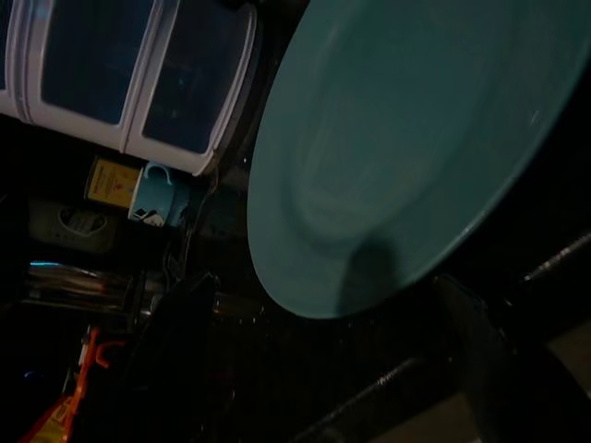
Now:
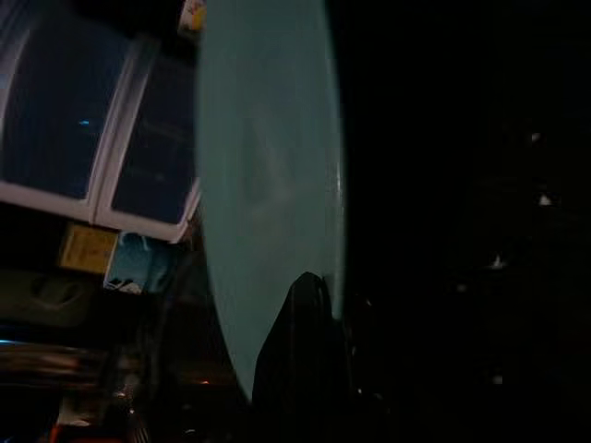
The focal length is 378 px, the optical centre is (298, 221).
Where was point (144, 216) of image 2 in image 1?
[171, 145]
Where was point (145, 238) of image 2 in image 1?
[168, 172]
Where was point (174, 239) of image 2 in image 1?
[197, 170]
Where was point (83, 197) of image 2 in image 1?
[117, 122]
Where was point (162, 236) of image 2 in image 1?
[187, 167]
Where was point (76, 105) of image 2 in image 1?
[110, 33]
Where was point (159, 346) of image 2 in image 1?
[184, 267]
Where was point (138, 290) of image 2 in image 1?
[161, 222]
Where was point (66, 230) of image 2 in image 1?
[93, 165]
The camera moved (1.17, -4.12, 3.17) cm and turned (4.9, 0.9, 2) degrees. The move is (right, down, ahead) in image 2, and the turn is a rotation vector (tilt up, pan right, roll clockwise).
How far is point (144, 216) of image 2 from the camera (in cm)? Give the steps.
Same point in image 1: (171, 145)
Lens distortion: small
Corrected for the turn = (171, 145) rotated by (-4.9, -0.9, -2) degrees = (164, 182)
Disparity in y = 182 - 216 = -34 px
Pixels from centre = 182 - 221 = -39 px
Depth = (focal length · move down - pixels from centre · move ahead) / disparity = (378 · (-4.12) - (-39) · 3.17) / (-34) = (-1557.36 - (-123.63)) / (-34) = -1433.73 / (-34) = 42.2 cm
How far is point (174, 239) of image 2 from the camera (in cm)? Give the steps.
Same point in image 1: (197, 170)
Lens distortion: small
Corrected for the turn = (197, 170) rotated by (-4.9, -0.9, -2) degrees = (190, 206)
Disparity in y = 206 - 239 = -33 px
Pixels from centre = 206 - 221 = -15 px
Depth = (focal length · move down - pixels from centre · move ahead) / disparity = (378 · (-4.12) - (-15) · 3.17) / (-33) = (-1557.36 - (-47.55)) / (-33) = -1509.81 / (-33) = 45.8 cm
